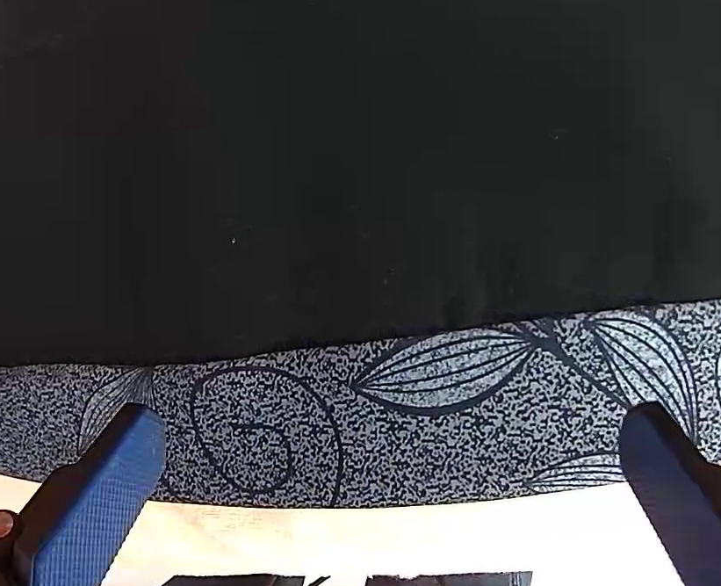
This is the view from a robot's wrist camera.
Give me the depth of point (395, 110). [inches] Around 6.8 inches
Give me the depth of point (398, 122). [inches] Around 6.8 inches
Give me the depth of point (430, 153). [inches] Around 6.8 inches
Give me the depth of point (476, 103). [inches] Around 6.6 inches
